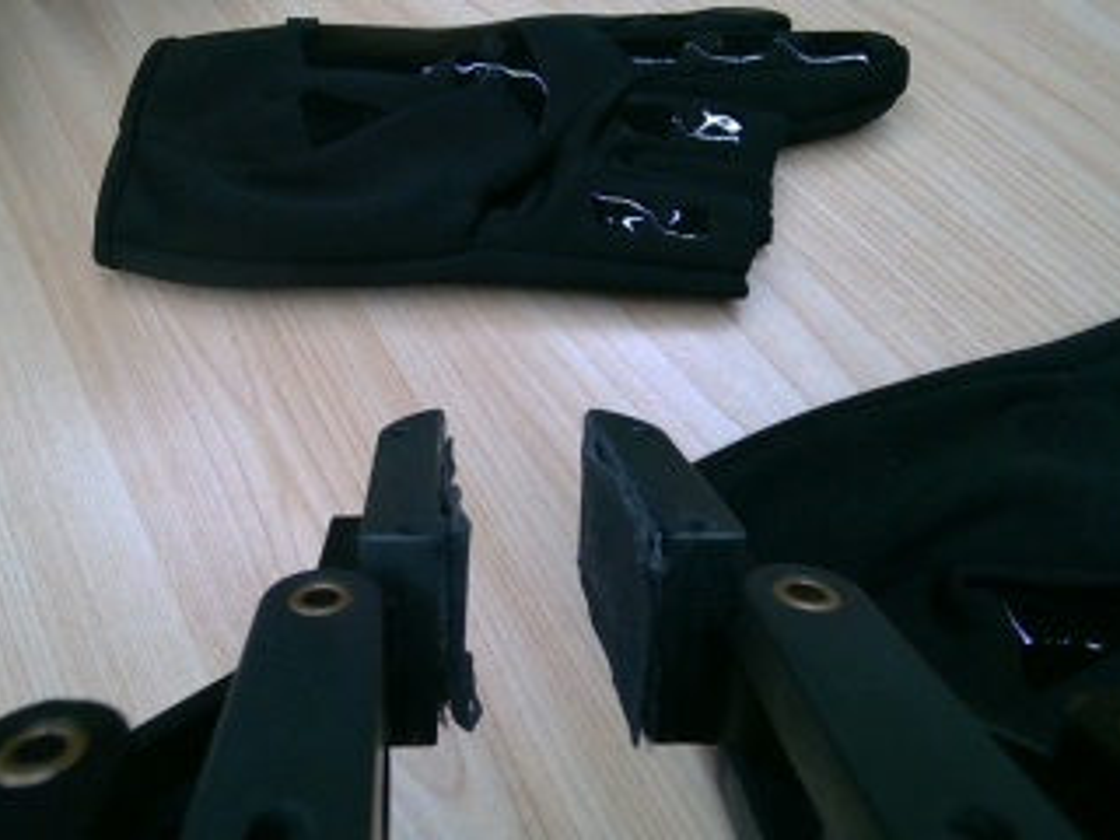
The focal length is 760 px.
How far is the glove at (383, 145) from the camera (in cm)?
21.3
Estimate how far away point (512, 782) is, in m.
0.16
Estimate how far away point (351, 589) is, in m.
0.07
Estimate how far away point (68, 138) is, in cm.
24.8
